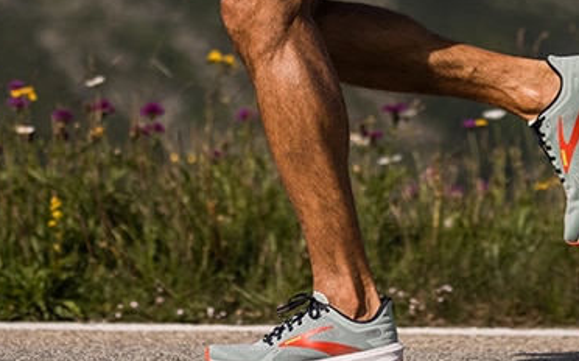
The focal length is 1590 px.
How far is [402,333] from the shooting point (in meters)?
5.01

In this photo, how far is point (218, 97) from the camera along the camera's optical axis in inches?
270

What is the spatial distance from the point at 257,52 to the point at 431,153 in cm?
326

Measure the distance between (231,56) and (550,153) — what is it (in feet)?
10.3

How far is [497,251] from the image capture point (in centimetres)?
572

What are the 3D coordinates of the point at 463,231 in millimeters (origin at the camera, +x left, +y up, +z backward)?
(-647, -189, -5938)

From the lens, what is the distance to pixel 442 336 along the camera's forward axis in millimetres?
4925

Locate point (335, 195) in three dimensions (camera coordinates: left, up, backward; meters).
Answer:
(-0.10, -0.03, -3.64)

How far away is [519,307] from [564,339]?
0.62m

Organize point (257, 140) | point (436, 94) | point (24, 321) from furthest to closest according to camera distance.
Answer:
point (257, 140) > point (24, 321) > point (436, 94)

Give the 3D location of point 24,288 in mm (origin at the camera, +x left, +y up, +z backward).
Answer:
(906, -369, -5475)

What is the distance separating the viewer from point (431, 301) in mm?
5490

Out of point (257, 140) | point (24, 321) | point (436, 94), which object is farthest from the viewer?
point (257, 140)

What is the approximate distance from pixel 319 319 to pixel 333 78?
56 cm

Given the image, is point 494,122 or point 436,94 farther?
point 494,122

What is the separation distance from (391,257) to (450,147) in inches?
55.2

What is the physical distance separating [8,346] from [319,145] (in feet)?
4.35

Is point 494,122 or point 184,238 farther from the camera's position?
point 494,122

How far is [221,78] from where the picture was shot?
6.88 metres

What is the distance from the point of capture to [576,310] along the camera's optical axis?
544 cm

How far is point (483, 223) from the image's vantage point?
611 cm

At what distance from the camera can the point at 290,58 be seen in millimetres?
3624

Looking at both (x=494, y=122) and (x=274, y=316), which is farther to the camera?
(x=494, y=122)
